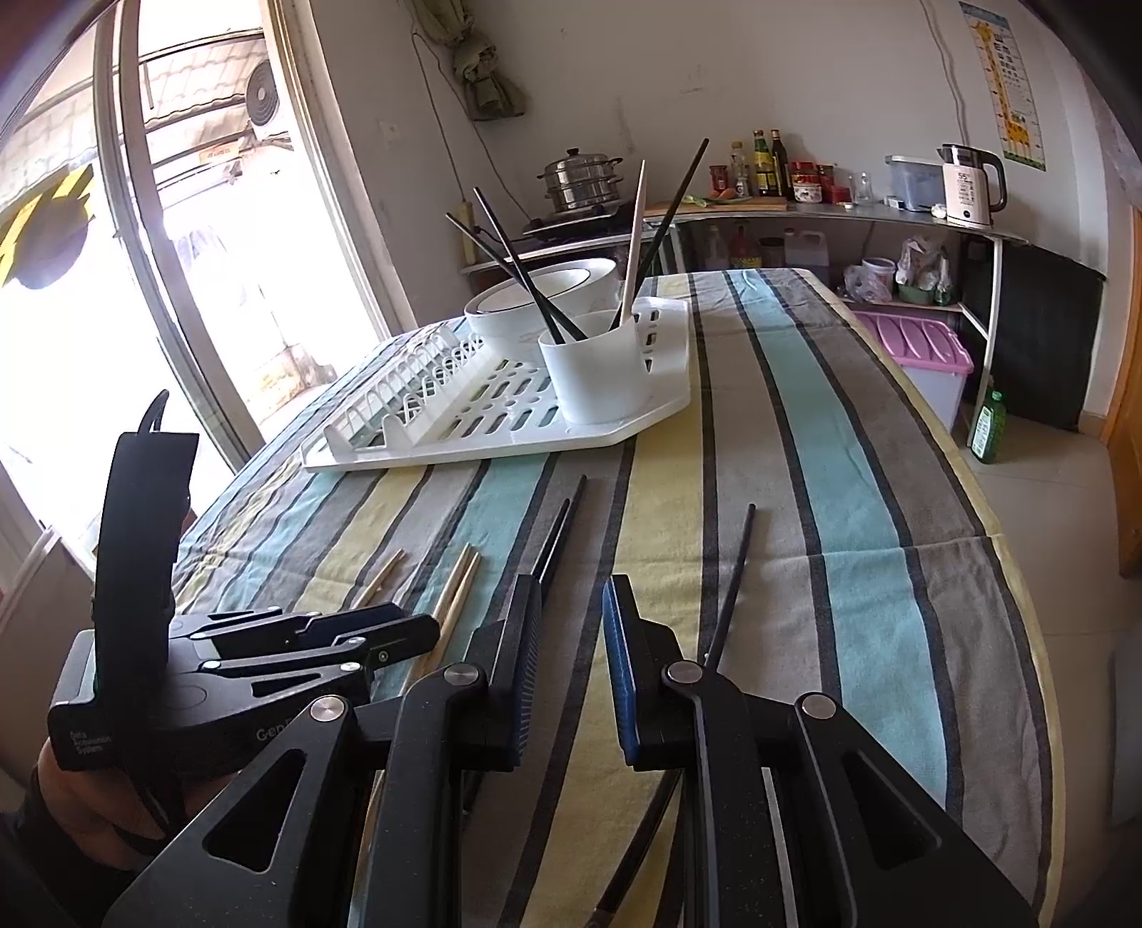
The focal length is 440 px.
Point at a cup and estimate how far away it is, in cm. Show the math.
Location: (600, 378)
Endpoints: (552, 379), (642, 356)
Span in the image = √((642 - 552)² + (379 - 356)²) = 93 px
Real span ≈ 6.3 cm
Distance = focal length · real span / span in the image = 440 · 6.3 / 93 = 29.8 cm
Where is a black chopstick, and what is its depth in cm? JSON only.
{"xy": [561, 317], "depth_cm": 30.9}
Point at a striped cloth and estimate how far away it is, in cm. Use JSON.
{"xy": [886, 594], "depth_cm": 15.4}
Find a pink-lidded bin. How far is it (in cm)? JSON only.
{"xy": [929, 352], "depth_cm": 93.1}
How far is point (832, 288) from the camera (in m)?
1.23
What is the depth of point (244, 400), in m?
0.91
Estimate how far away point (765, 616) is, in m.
0.17
